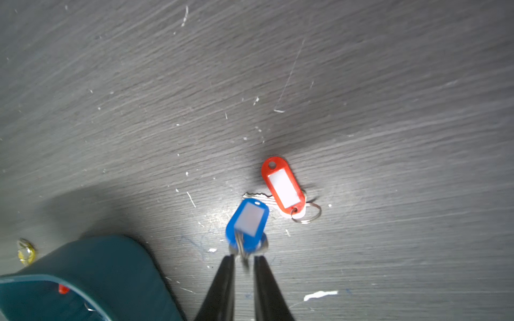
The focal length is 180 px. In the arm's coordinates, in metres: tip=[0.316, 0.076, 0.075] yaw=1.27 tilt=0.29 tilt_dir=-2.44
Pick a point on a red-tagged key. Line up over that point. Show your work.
Red-tagged key: pixel (275, 171)
Going straight down, the gripper lands at: (254, 250)
Gap right in the picture ≈ 0.005 m
Gap up in the picture ≈ 0.028 m
Picture right, in the arm's axes = (cos(yaw), sin(yaw)) = (cos(1.27), sin(1.27)) = (0.296, 0.955)
Picture up, in the arm's axes = (-sin(yaw), cos(yaw)) = (-0.955, 0.296)
Move = gap right × picture right + gap up × picture up = 0.005 × (0.296, 0.955) + 0.028 × (-0.955, 0.296) = (-0.025, 0.013) m
Target = tip + move = (0.316, 0.076) + (-0.025, 0.013) = (0.291, 0.089) m
Distance to move = √((-0.025)² + 0.013²) = 0.028 m
Lined up before the move (within 0.02 m)? 0.028 ≥ 0.02, so no
